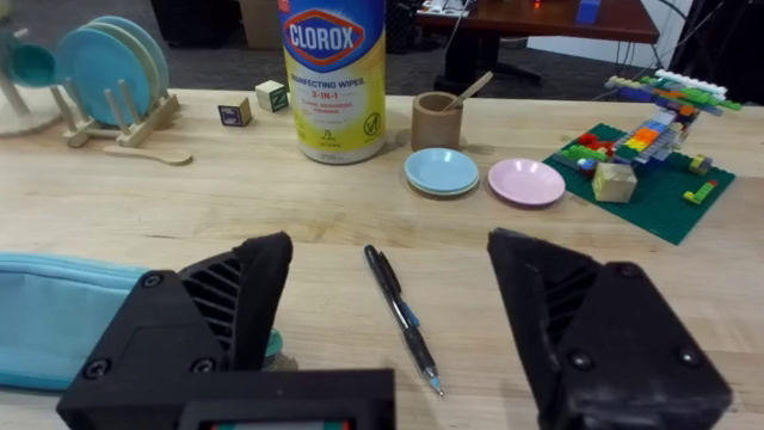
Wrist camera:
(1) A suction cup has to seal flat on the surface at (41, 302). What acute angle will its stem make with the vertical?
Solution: Around 67 deg
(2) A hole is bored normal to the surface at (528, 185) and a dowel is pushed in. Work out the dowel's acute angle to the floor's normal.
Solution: Around 4 deg
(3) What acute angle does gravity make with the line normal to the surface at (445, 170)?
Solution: Around 4 deg
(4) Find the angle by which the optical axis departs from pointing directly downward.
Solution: Around 49 deg
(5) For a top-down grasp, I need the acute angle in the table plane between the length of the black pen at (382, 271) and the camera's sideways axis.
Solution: Around 69 deg
